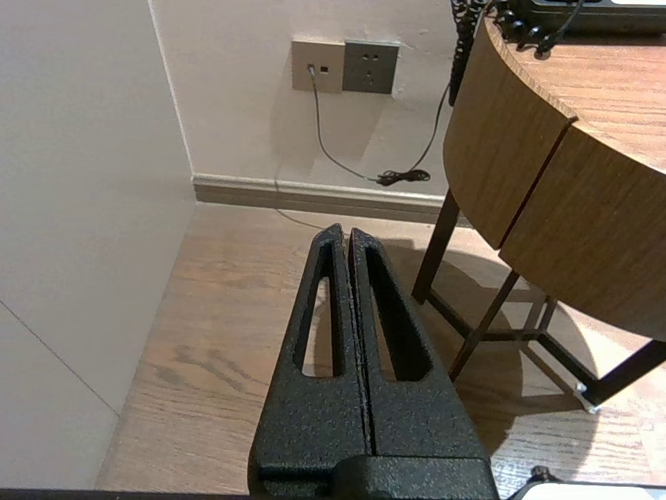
Query: how far between the spot at x=449, y=263 and the spot at x=489, y=390
1: 16.1 cm 2: 9.0 cm 3: 5.0 cm 4: 28.6 cm
Result: 4
Query: Estimate depth: the spot at x=295, y=60.
1: 70.3 cm 2: 141.8 cm
Result: 1
Query: How far is the spot at x=295, y=60 located from the spot at x=143, y=80?
1: 49.2 cm 2: 23.5 cm
Result: 2
Query: With the spot at x=489, y=390 as zero, what's the depth of the spot at x=449, y=263?
1: 10.8 cm 2: 20.5 cm
Result: 2
Query: Looking at this photo, is the spot at x=143, y=80 or the spot at x=228, y=309 farther from where the picture was taken?
1: the spot at x=143, y=80 2: the spot at x=228, y=309
Result: 2
Query: distance from camera to the spot at x=259, y=314?
1: 80.4 cm 2: 18.2 cm 3: 38.3 cm
Result: 1
Query: So how far away from us is the spot at x=236, y=244 in this picture?
1: 89.9 cm 2: 52.9 cm
Result: 1
